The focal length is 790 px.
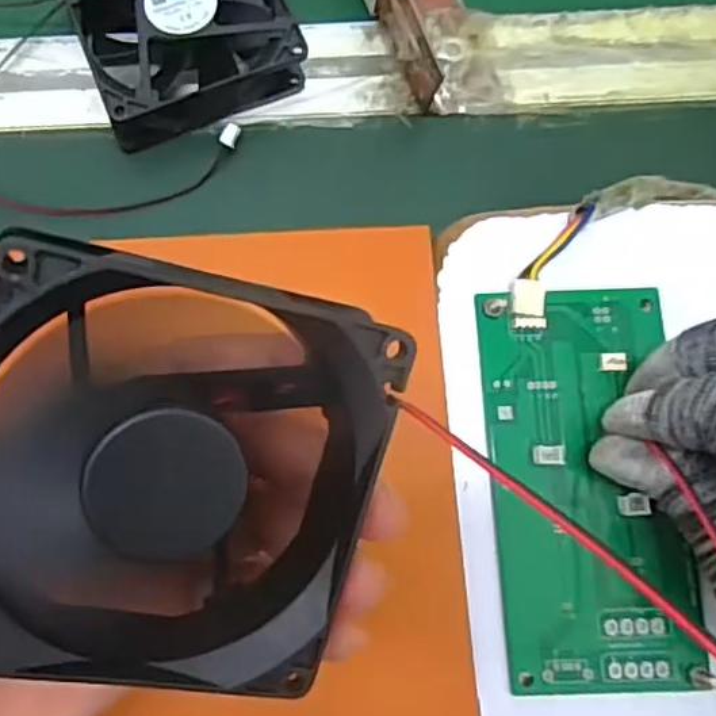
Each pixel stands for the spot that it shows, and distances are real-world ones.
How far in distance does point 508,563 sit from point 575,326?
0.09 meters

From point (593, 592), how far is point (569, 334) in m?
0.09

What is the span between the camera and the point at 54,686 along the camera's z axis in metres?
0.18

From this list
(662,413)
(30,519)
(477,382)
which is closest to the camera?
(30,519)

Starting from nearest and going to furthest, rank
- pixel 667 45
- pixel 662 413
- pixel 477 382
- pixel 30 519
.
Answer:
pixel 30 519
pixel 662 413
pixel 477 382
pixel 667 45

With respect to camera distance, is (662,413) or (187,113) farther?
(187,113)

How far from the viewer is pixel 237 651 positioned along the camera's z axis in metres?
0.16

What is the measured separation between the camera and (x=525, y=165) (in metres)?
0.34

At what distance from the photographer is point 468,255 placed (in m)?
0.30

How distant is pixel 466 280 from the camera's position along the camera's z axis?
29.5 cm

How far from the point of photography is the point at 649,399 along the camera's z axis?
0.864ft

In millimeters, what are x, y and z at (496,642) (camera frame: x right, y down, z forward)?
(44, 94, 276)

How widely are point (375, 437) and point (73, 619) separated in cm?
7.0

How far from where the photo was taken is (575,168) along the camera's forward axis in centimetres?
34.1

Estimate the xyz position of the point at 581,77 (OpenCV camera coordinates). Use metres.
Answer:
(0.088, -0.114, 0.335)

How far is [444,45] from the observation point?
323mm

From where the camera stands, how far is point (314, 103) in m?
0.32

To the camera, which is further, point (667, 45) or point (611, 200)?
point (667, 45)

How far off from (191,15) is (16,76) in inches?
3.13

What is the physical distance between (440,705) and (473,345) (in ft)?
0.40

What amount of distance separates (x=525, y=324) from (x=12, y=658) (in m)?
0.20

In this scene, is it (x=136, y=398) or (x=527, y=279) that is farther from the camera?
(x=527, y=279)

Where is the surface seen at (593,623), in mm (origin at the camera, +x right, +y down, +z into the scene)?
(75, 87, 278)
